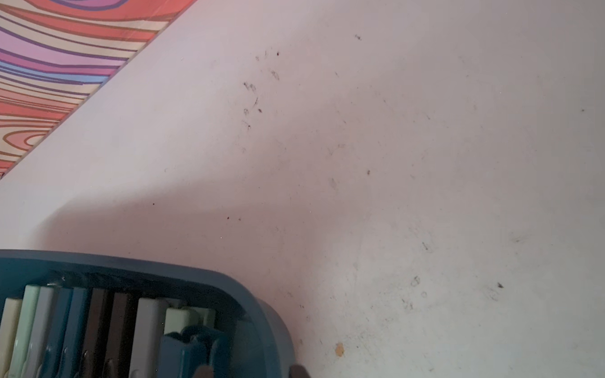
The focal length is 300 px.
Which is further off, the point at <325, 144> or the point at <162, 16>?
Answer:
the point at <162, 16>
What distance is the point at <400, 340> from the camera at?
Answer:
19.1 centimetres
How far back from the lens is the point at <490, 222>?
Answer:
19.9 centimetres
